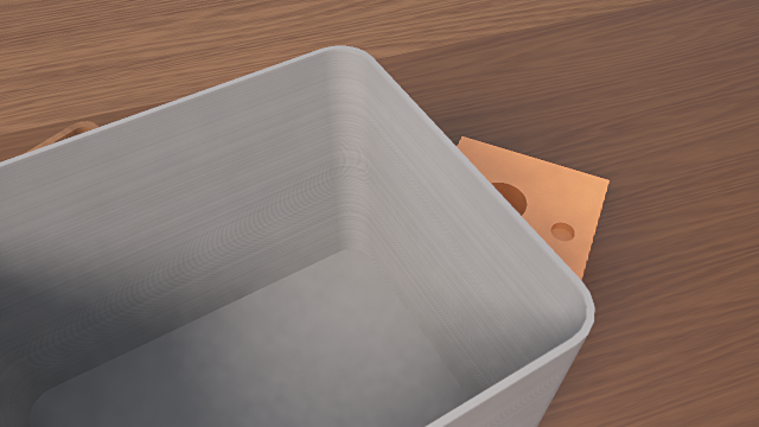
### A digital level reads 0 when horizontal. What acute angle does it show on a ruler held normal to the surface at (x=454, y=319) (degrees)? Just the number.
0

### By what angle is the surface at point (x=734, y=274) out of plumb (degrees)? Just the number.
90

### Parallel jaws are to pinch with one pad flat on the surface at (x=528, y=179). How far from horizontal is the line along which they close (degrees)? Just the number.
90

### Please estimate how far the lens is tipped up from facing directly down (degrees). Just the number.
39

